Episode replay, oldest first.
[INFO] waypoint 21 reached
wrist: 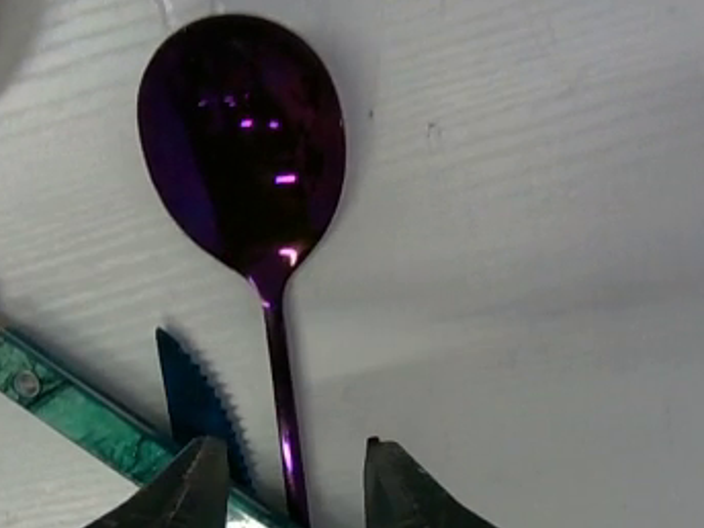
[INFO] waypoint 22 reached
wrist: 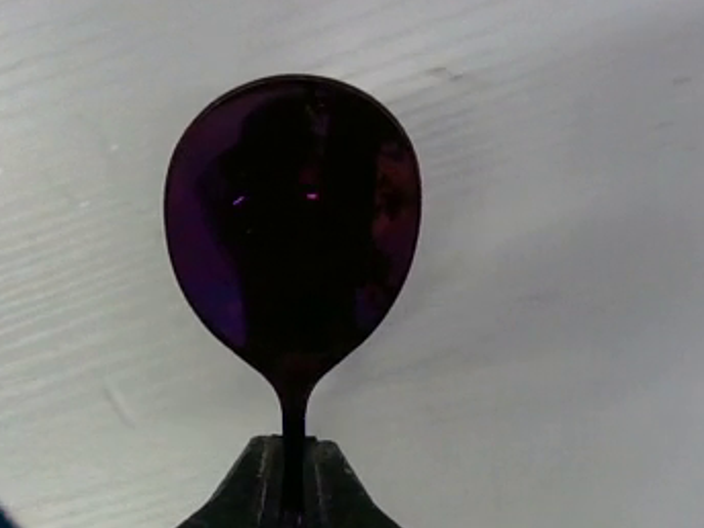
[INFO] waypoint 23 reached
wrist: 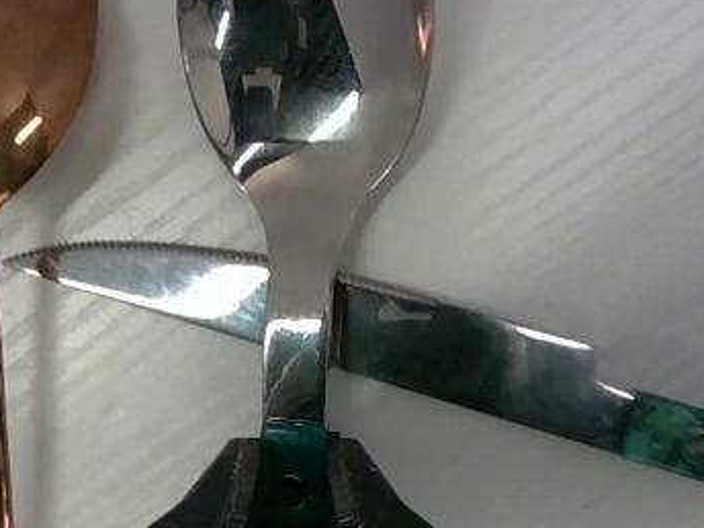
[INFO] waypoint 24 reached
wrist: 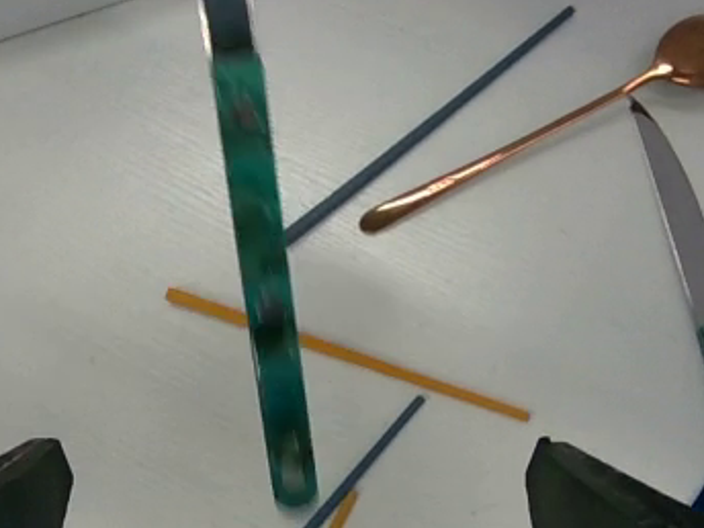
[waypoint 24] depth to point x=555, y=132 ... 408 millimeters
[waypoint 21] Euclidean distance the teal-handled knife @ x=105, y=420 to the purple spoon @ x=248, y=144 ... 70 millimeters
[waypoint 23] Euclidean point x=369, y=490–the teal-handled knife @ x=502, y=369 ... 45 millimeters
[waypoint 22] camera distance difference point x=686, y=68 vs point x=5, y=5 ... 25 millimeters
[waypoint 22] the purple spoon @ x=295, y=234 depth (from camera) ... 121 millimeters
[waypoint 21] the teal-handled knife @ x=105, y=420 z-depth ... 170 millimeters
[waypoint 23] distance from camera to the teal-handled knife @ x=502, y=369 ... 146 millimeters
